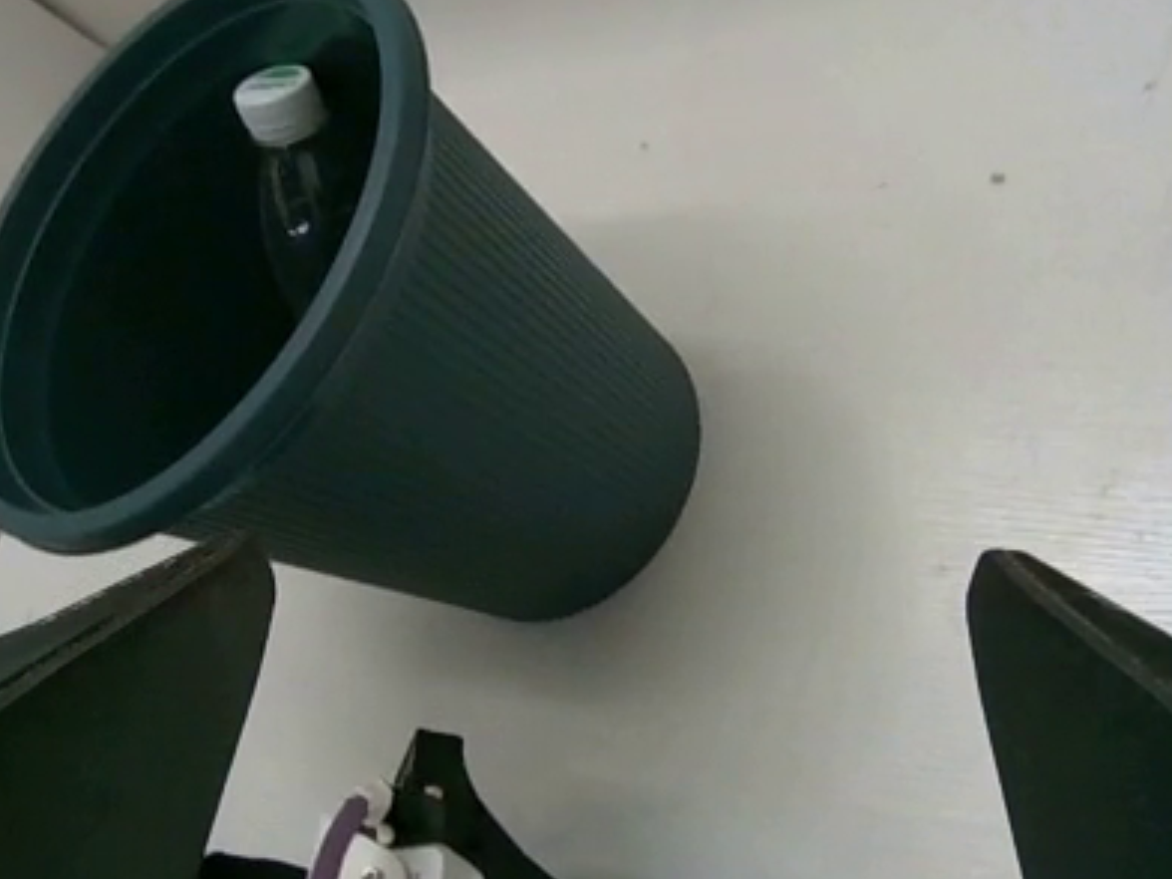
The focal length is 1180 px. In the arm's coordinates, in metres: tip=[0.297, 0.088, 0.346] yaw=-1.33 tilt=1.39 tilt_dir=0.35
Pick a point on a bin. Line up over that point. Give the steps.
Bin: pixel (458, 455)
Spot straight below the gripper: (1131, 871)
Error right in the picture ≈ -0.177 m
Error up in the picture ≈ 0.132 m
Picture right, in the arm's axes = (cos(yaw), sin(yaw)) = (cos(-1.33), sin(-1.33)) = (0.238, -0.971)
Picture up, in the arm's axes = (-sin(yaw), cos(yaw)) = (0.971, 0.238)
Move = error right · picture right + error up · picture up = -0.177 · (0.238, -0.971) + 0.132 · (0.971, 0.238) = (0.086, 0.203) m
Target = tip + move = (0.297, 0.088) + (0.086, 0.203) = (0.383, 0.291) m
Length of the move = √(0.086² + 0.203²) = 0.220 m
Lined up before the move (within 0.02 m)? 0.220 ≥ 0.02, so no
